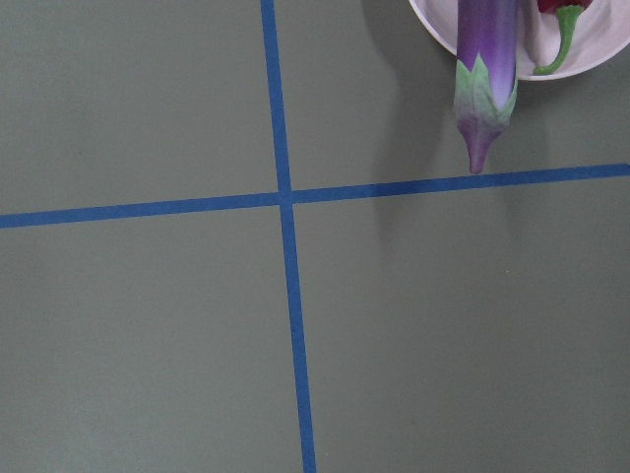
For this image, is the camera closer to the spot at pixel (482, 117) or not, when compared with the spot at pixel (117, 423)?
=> Yes
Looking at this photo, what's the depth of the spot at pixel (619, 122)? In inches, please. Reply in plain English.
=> The distance between the lens and the spot at pixel (619, 122) is 13.8 inches.
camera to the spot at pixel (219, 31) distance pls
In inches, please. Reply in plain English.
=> Relative to the camera, the spot at pixel (219, 31) sits at a depth of 13.6 inches.
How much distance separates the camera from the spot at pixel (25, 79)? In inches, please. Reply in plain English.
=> The scene depth at the spot at pixel (25, 79) is 13.6 inches.
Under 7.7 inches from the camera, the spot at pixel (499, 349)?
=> No
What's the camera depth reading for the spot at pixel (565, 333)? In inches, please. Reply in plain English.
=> The spot at pixel (565, 333) is at a depth of 14.2 inches.
